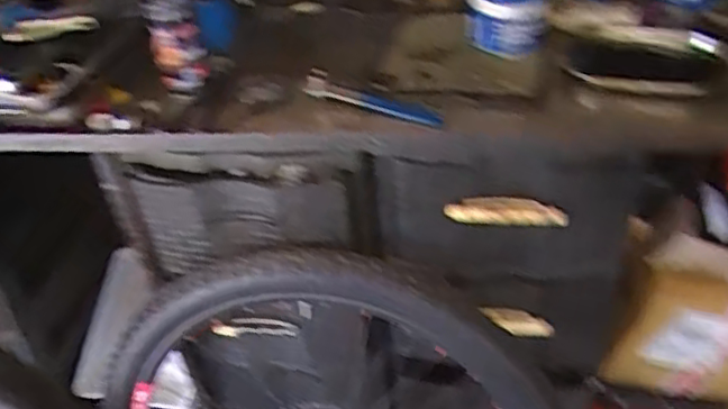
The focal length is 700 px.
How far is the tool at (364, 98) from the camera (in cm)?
89.5
